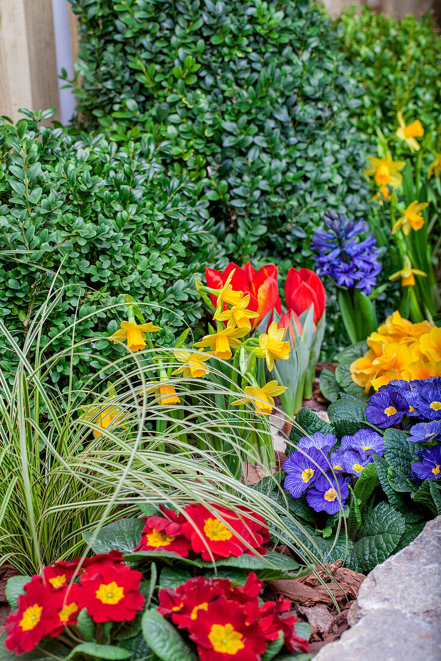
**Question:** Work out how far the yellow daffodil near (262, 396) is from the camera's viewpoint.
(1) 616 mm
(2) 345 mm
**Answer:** (1) 616 mm

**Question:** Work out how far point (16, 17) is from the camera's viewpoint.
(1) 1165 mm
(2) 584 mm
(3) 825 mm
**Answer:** (3) 825 mm

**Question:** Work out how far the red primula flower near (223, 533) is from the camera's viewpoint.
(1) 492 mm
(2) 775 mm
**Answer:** (1) 492 mm

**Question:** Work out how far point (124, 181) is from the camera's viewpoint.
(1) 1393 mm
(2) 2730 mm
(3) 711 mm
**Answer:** (3) 711 mm

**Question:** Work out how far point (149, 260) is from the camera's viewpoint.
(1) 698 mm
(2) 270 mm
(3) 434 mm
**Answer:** (1) 698 mm

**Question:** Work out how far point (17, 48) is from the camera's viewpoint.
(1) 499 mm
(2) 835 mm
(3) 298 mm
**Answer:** (2) 835 mm

